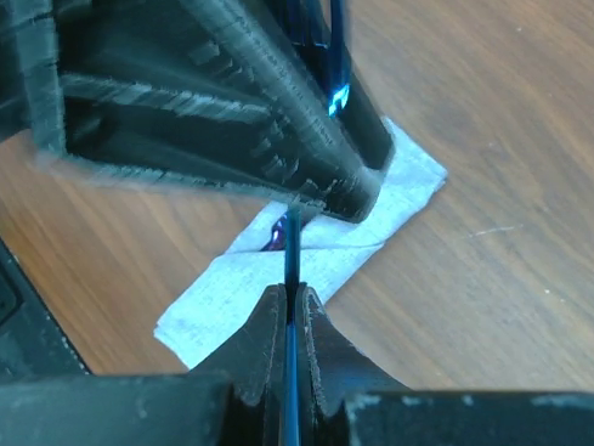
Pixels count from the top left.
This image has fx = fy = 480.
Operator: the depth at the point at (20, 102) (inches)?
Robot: 4.3 inches
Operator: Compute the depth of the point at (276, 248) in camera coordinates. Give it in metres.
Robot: 0.377 metres
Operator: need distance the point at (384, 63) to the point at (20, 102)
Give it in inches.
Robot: 13.1 inches
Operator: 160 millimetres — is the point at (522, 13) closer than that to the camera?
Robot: No
